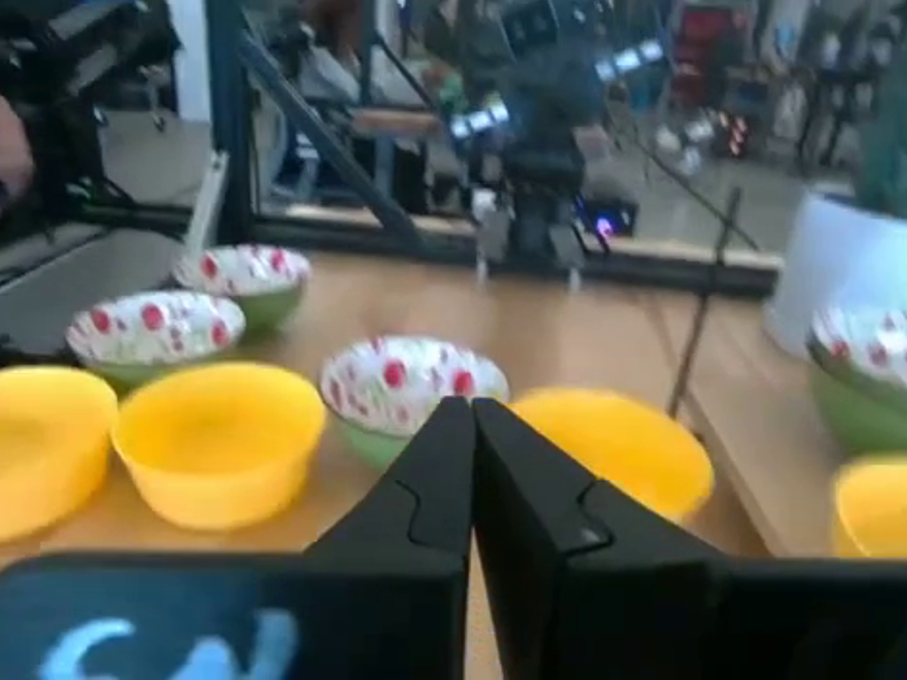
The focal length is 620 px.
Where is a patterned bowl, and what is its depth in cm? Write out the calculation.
Pixel: (150, 333)
Opposite edges: (81, 358), (231, 303)
Size in pixels = sqrt((231 - 81)^2 + (358 - 303)^2) = 160 px
Physical size: about 11.7 cm
Distance = focal length * physical size / size in pixels = 620 * 11.7 / 160 = 45.3 cm
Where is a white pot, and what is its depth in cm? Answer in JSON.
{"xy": [877, 260], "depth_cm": 50.7}
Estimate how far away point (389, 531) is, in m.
0.062
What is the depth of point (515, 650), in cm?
7.8
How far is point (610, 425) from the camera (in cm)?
39.9
